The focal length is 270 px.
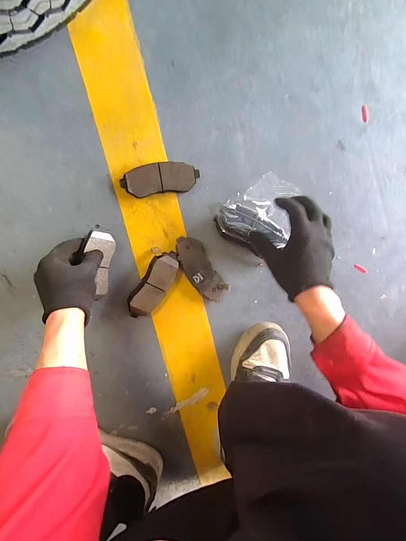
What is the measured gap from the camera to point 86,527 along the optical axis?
264mm

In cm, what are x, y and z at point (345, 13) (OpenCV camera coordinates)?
(24.3, -44.0, 46.3)

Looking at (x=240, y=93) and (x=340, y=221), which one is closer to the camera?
(x=240, y=93)

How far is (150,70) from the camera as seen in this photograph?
17.33 inches

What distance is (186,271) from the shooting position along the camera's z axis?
0.482 m

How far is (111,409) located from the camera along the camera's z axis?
50.0 centimetres

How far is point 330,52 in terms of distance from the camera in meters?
0.471

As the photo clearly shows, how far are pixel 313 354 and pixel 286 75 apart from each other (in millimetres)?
464

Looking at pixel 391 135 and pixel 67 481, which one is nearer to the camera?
pixel 67 481

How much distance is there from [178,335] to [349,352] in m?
0.284

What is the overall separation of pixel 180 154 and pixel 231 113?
0.112 m

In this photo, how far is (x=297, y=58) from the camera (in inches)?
18.40

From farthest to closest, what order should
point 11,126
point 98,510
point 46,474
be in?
point 11,126 > point 98,510 > point 46,474

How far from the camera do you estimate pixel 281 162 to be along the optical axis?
0.485 meters

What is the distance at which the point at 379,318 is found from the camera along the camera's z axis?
55.2cm

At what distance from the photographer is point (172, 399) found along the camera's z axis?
519 mm

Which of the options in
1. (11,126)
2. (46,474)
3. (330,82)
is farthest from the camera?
(330,82)

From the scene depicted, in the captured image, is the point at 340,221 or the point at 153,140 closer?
the point at 153,140

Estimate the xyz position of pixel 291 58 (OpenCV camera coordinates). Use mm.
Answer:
(151, -364, 466)

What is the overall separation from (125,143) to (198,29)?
0.219 meters

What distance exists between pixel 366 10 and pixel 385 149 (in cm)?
23.2

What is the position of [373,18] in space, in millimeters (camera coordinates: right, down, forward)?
(296, -438, 470)

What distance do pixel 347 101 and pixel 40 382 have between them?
63.8 centimetres
